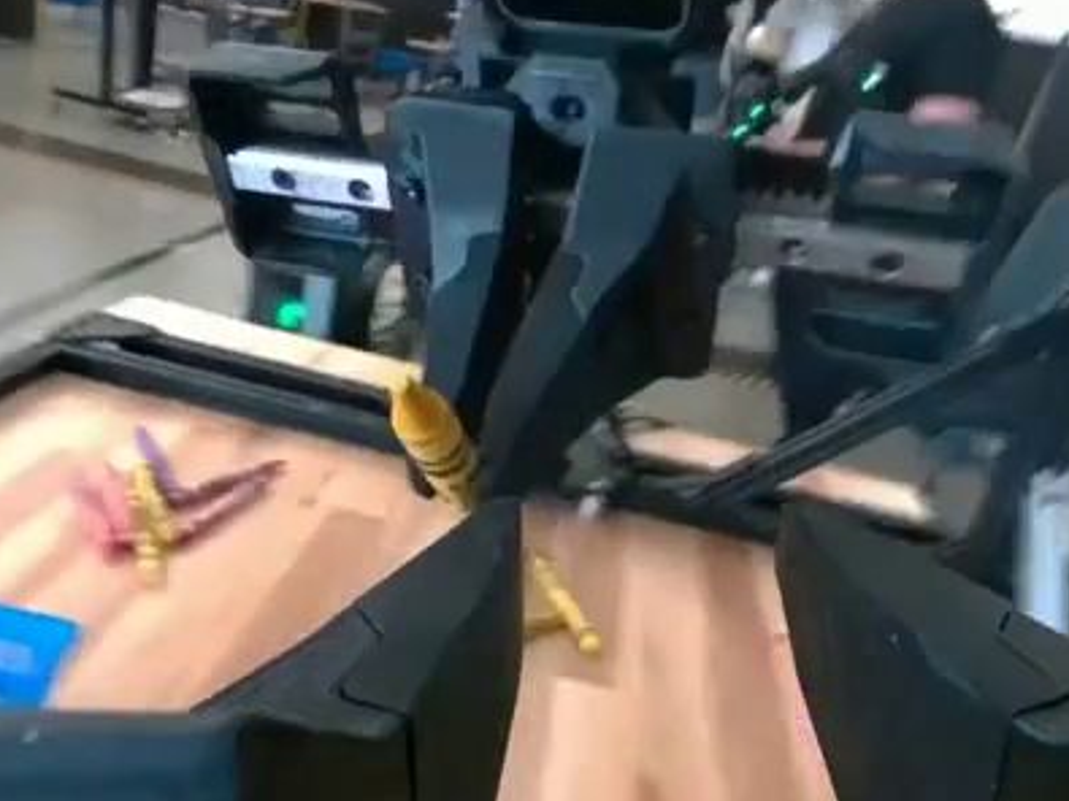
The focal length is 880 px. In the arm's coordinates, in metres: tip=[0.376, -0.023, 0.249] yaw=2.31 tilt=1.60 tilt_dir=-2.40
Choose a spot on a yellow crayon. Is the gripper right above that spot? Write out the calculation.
Yellow crayon: pixel (426, 423)
Spot straight below the gripper: below the image
Error right in the image ≈ -0.034 m
Error up in the image ≈ 0.018 m
Image right, in the arm's axes = (cos(yaw), sin(yaw)) = (cos(2.31), sin(2.31)) = (-0.674, 0.739)
Image up, in the arm's axes = (-sin(yaw), cos(yaw)) = (-0.739, -0.674)
Move = error right · image right + error up · image up = -0.034 · (-0.674, 0.739) + 0.018 · (-0.739, -0.674) = (0.010, -0.037) m
Target = tip + move = (0.376, -0.023) + (0.010, -0.037) = (0.386, -0.060) m
Length of the move = √(0.010² + (-0.037)²) = 0.038 m
Lined up (within 0.02 m)? 0.038 ≥ 0.02, so no
